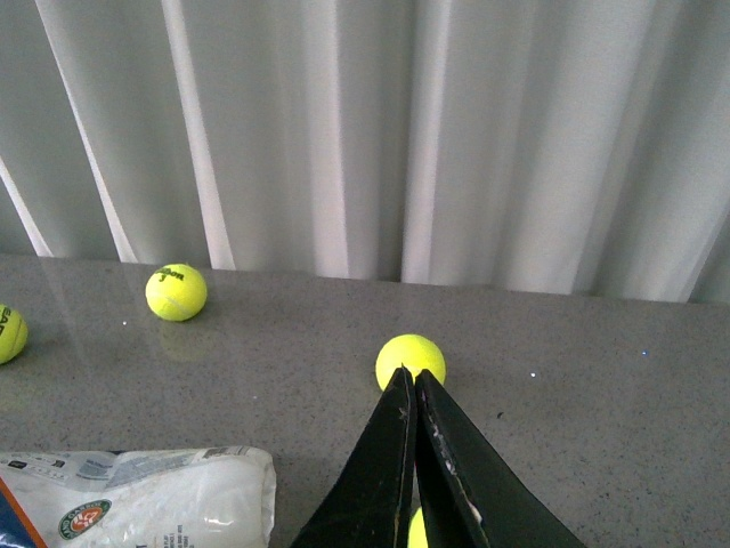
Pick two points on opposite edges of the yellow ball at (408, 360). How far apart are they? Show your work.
Physical size ≈ 6.5 cm
Edge pixels: (375, 364), (443, 356)
Size in the image = √((443 - 375)² + (364 - 356)²) = 68 px
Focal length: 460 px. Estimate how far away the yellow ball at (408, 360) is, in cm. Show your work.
Distance = focal length × physical size / size in the image = 460 × 6.5 / 68 = 44.0 cm
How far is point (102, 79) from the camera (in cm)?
52.7
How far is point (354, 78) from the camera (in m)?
0.496
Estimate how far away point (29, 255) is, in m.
0.698
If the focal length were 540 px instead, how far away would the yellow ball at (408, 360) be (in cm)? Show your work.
Distance = focal length × physical size / size in the image = 540 × 6.5 / 68 = 51.6 cm
